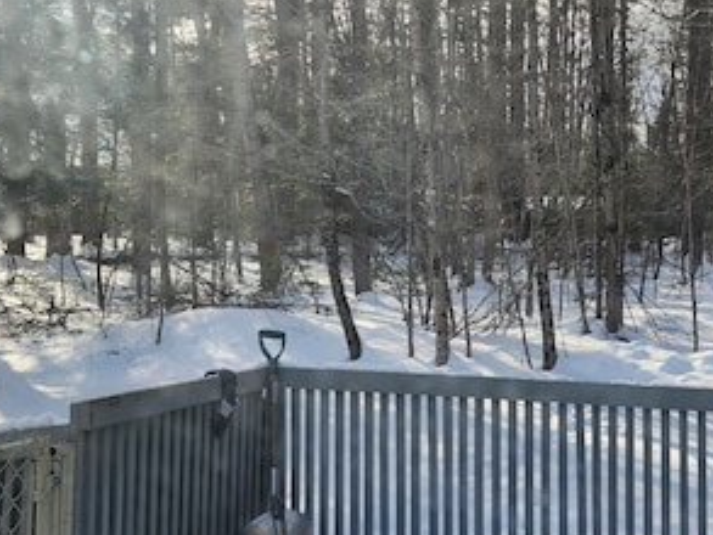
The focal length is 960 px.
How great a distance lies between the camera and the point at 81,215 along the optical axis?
77.4 feet

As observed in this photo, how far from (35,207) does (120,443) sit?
13.4 meters

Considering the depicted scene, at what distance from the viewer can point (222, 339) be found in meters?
14.4

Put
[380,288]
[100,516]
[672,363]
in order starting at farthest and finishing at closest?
[380,288] > [672,363] > [100,516]

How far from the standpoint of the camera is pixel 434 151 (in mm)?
11679

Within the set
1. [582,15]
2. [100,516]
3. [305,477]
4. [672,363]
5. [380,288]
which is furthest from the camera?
[380,288]

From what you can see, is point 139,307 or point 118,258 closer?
point 139,307

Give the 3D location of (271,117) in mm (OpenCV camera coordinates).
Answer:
(-1441, -2629, 17326)

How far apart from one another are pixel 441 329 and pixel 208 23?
12.4m

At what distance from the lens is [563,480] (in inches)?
161

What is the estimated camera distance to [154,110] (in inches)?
768

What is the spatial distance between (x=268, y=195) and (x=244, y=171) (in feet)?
2.80

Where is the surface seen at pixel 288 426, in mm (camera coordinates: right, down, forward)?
(-305, 747, 4637)

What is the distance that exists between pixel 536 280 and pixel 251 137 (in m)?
7.15

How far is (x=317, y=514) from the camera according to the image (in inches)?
179

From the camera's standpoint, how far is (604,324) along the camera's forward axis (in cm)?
1478

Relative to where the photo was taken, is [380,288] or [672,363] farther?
[380,288]

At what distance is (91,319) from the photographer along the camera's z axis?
18.5m

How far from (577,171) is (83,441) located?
1220 centimetres

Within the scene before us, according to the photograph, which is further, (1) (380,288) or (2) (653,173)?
(1) (380,288)

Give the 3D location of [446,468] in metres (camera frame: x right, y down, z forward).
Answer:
(0.40, 0.87, 4.17)

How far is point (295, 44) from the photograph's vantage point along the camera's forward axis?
1683 centimetres

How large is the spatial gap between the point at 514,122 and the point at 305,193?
3.58 m
